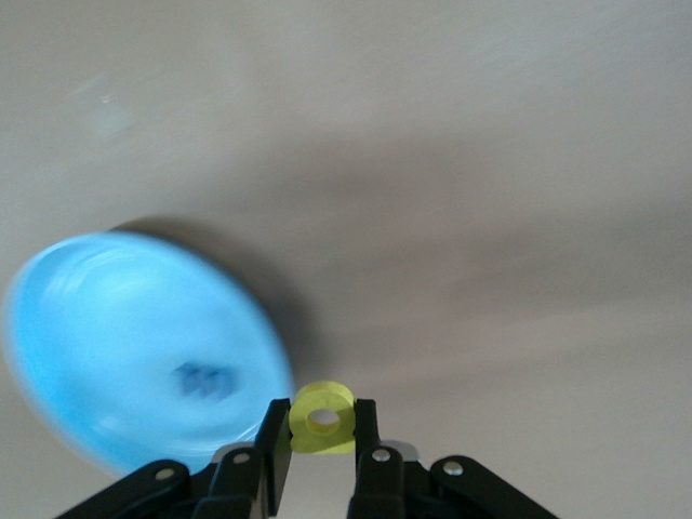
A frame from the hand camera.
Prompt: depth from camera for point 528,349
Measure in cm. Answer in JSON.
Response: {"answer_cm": 23.6}

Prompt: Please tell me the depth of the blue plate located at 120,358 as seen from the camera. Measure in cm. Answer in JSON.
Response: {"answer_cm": 29.3}

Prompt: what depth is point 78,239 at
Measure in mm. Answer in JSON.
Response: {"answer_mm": 240}

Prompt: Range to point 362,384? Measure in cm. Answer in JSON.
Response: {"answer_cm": 26.7}

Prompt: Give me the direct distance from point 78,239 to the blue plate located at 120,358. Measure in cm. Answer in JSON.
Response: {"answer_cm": 9.7}

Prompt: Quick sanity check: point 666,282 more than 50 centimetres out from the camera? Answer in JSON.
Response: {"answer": false}

